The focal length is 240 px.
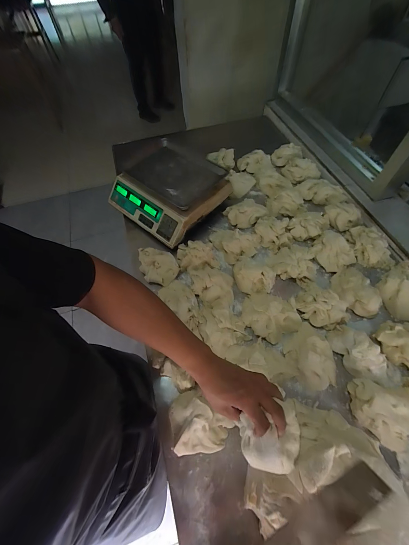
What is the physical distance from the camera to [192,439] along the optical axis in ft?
1.579

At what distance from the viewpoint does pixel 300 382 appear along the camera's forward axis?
564 millimetres

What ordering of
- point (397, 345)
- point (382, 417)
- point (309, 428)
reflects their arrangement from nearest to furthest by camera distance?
point (309, 428)
point (382, 417)
point (397, 345)

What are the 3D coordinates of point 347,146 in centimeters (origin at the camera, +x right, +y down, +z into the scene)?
(53.3, -46.9, 87.7)

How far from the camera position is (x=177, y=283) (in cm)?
69.2

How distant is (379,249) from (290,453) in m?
0.595

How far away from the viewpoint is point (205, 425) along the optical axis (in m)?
0.488

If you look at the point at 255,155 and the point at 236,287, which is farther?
the point at 255,155

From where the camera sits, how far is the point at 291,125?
3.497 feet

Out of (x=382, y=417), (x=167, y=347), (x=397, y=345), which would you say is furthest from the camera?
(x=397, y=345)

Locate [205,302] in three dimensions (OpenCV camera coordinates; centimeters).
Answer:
(0.1, 8.5, 66.6)

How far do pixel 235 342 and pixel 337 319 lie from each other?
267 mm

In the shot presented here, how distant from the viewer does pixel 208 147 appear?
103.0 centimetres

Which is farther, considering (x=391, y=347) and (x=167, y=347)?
(x=391, y=347)

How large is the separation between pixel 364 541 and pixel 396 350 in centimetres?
39.4

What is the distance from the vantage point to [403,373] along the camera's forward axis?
0.560m

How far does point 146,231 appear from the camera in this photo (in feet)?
2.669

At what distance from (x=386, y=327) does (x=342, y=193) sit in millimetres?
511

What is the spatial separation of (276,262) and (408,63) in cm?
184.2

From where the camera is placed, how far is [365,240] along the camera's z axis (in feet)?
2.310

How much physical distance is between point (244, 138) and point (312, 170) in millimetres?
407

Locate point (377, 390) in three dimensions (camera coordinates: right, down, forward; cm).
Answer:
(36.4, 25.0, 49.7)

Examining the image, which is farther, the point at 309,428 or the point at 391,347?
the point at 391,347
